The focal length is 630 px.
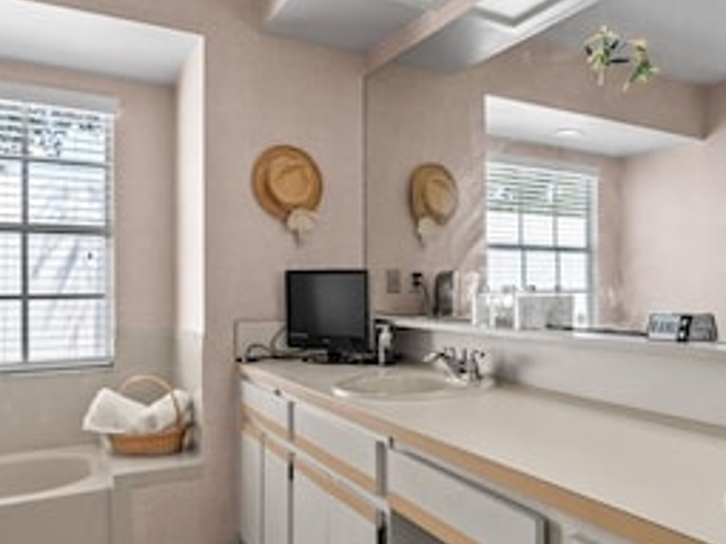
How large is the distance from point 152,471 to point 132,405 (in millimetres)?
432

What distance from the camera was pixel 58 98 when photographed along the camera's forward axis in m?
3.50

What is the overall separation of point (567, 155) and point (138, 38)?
2.10 meters

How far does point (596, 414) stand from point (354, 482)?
689 millimetres

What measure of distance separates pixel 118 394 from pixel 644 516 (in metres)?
3.08

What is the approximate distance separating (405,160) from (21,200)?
193 cm

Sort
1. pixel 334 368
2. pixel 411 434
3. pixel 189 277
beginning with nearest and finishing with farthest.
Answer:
pixel 411 434
pixel 334 368
pixel 189 277

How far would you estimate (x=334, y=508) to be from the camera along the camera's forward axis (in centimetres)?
185

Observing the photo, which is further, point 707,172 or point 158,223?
point 158,223

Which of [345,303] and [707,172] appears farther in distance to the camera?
[345,303]

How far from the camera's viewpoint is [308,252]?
307cm

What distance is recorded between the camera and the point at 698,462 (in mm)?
1021

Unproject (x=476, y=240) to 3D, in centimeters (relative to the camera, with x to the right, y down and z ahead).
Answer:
(46, -11, 232)

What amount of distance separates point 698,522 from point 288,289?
241 centimetres

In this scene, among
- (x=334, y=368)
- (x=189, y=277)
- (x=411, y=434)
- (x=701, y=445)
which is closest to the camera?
(x=701, y=445)

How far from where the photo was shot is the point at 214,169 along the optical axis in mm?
2923

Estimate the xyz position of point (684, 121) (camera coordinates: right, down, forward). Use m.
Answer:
(0.77, -0.35, 1.37)

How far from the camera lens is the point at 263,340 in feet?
9.85

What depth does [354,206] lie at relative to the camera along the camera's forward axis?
10.3ft

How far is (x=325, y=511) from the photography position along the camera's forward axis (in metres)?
1.90

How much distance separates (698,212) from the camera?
1314mm

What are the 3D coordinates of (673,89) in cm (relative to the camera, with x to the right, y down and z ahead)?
(76, -44, 141)

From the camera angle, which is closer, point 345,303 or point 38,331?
point 345,303
